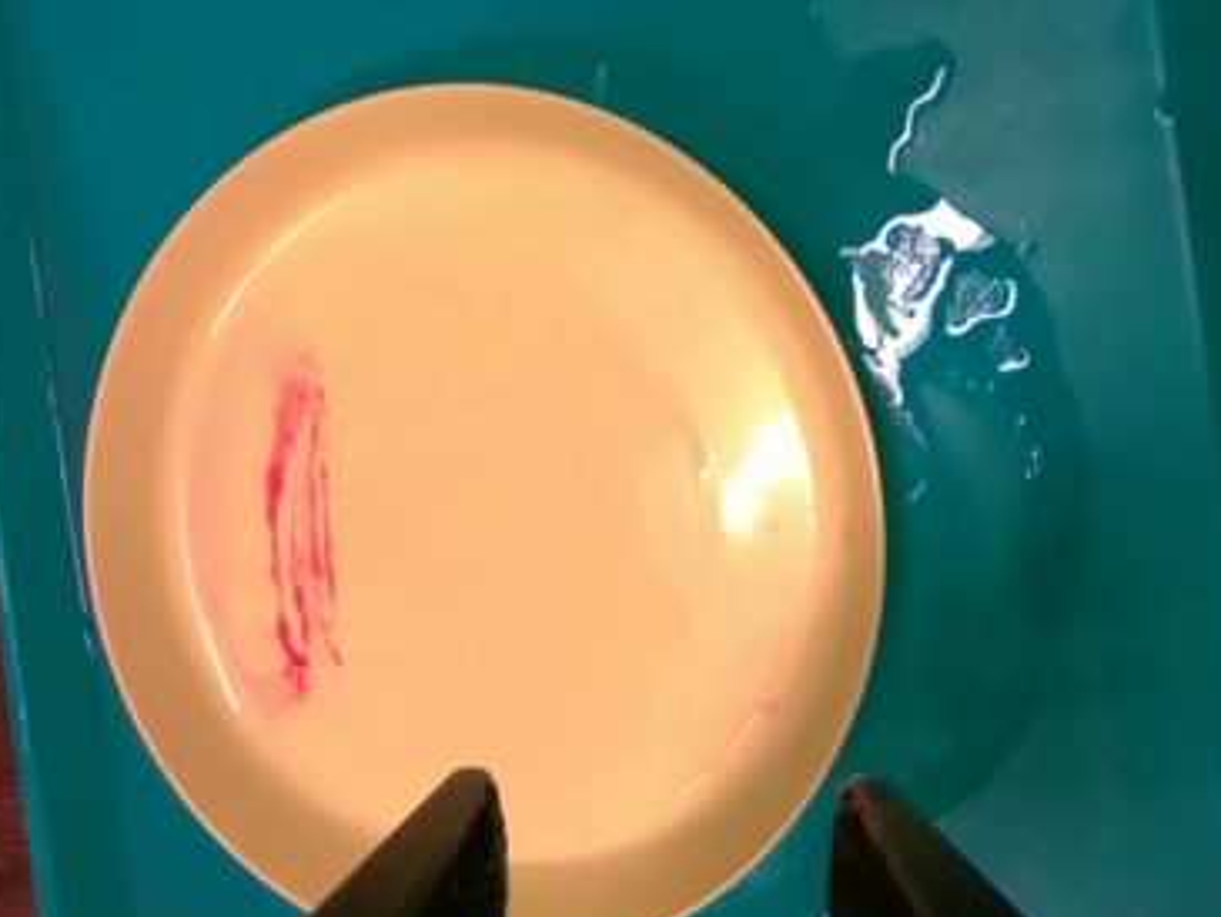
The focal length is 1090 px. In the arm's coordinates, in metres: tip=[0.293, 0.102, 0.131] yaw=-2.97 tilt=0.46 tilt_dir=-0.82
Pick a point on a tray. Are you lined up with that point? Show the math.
Tray: pixel (934, 31)
Where the gripper would land: (836, 574)
Offset right in the picture ≈ 0.018 m
Offset up in the picture ≈ 0.111 m
Picture right, in the arm's axes = (cos(yaw), sin(yaw)) = (cos(-2.97), sin(-2.97)) = (-0.985, -0.171)
Picture up, in the arm's axes = (-sin(yaw), cos(yaw)) = (0.171, -0.985)
Move = offset right × picture right + offset up × picture up = 0.018 × (-0.985, -0.171) + 0.111 × (0.171, -0.985) = (0.001, -0.112) m
Target = tip + move = (0.293, 0.102) + (0.001, -0.112) = (0.294, -0.010) m
Length of the move = √(0.001² + (-0.112)²) = 0.112 m
Lined up (within 0.02 m)? 0.112 ≥ 0.02, so no
